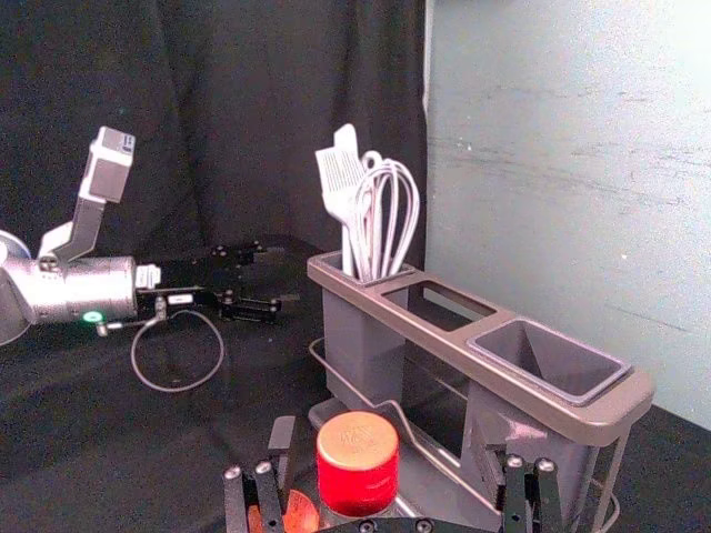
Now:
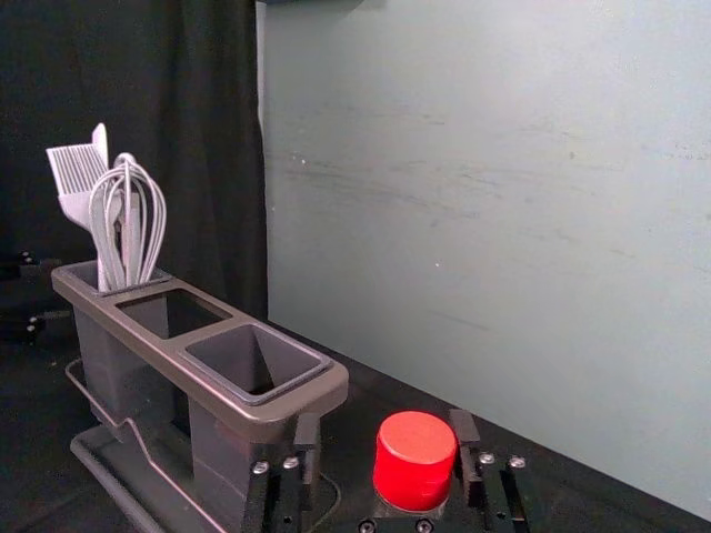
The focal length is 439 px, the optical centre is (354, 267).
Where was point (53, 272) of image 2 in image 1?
[309, 261]
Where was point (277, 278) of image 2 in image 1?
[434, 266]
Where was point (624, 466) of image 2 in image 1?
out of view
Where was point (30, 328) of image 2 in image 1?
[273, 308]
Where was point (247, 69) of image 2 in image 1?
[414, 58]
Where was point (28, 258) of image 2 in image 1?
[259, 246]
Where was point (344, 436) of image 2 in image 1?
hidden
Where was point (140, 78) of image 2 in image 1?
[317, 76]
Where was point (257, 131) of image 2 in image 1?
[421, 120]
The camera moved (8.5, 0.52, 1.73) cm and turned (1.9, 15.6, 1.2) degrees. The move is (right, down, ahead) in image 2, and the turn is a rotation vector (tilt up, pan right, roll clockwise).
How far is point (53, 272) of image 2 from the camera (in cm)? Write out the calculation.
Match in image 1: (309, 261)
Lens distortion: small
With the camera's turn undone = (309, 261) rotated by (-1.9, -15.6, -1.2) degrees = (182, 278)
Shift in x = 182 − 53 = 129 px
Pixels from centre = 182 − 354 = -172 px
Depth = (focal length × move right − pixels from centre × move ahead) ÷ shift = (439 × 8.5 − (-172) × 1.73) ÷ 129 = (3731.5 − (-297.56)) ÷ 129 = 4029.06 ÷ 129 = 31.2 cm
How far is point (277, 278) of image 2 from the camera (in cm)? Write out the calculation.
Match in image 1: (434, 266)
Lens distortion: small
With the camera's turn undone = (434, 266) rotated by (-1.9, -15.6, -1.2) degrees = (314, 280)
Shift in x = 314 − 277 = 37 px
Pixels from centre = 314 − 354 = -40 px
Depth = (focal length × move right − pixels from centre × move ahead) ÷ shift = (439 × 8.5 − (-40) × 1.73) ÷ 37 = (3731.5 − (-69.2)) ÷ 37 = 3800.7 ÷ 37 = 102.7 cm
